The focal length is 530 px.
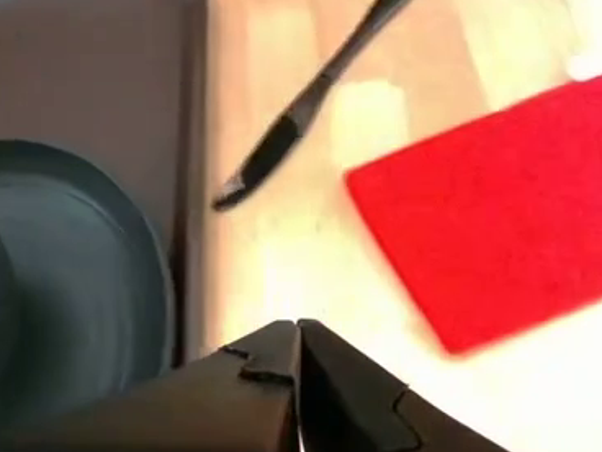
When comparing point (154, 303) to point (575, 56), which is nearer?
point (154, 303)

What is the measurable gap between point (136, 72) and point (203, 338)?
199 mm

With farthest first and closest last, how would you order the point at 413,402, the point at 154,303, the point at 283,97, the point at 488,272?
1. the point at 283,97
2. the point at 488,272
3. the point at 154,303
4. the point at 413,402

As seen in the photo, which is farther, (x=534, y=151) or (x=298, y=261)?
(x=534, y=151)

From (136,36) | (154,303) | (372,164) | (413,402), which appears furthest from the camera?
(136,36)

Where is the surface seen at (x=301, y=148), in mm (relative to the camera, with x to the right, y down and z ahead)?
(-1, -47, 328)

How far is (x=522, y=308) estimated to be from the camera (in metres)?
0.271

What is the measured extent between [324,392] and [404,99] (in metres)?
0.290

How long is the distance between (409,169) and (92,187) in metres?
0.179

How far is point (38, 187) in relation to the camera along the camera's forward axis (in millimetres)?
293

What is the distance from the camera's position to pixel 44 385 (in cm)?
24.7

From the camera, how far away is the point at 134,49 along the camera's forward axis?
37.3 centimetres

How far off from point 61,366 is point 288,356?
0.698 ft

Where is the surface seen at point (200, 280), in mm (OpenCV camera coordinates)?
(-52, 28, 265)

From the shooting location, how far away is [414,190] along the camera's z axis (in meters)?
0.307

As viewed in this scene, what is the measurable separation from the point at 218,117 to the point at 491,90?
169 millimetres

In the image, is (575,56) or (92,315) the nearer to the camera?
(92,315)

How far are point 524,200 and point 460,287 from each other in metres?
0.064

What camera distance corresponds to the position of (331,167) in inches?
12.60

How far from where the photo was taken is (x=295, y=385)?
73 millimetres

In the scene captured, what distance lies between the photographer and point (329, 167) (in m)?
0.320

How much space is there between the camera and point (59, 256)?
27.9 centimetres

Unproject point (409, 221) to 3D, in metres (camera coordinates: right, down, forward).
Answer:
(0.057, -0.002, 0.297)
